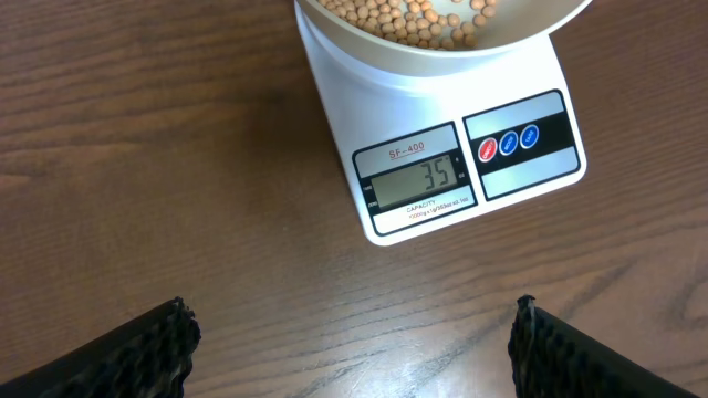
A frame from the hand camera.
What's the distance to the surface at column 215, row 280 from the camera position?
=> roughly 0.231 metres
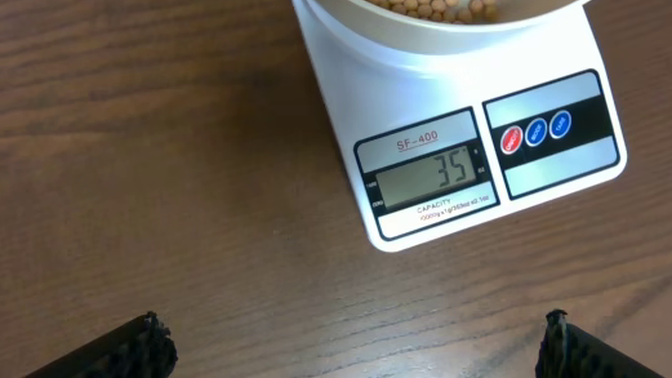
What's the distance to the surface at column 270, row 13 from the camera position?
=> roughly 0.250 metres
